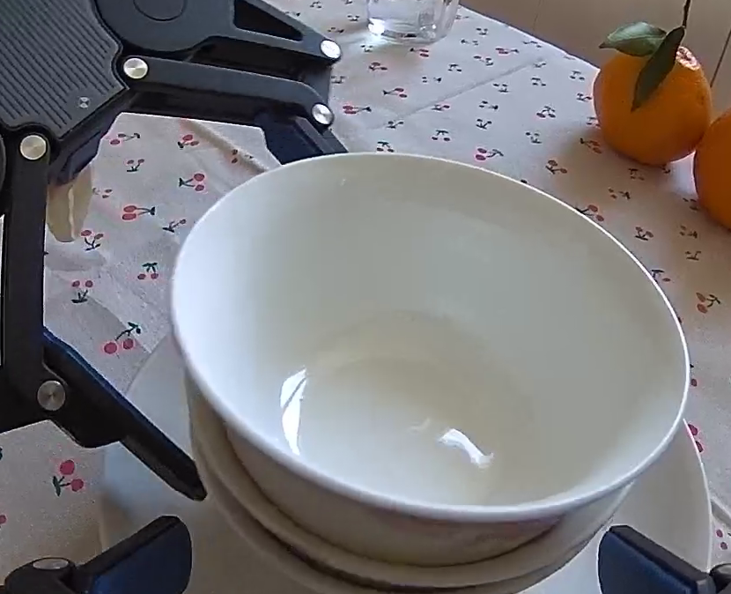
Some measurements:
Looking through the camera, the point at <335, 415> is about five inches away.
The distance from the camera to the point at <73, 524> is eight inches.
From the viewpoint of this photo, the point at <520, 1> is forty-six inches away.
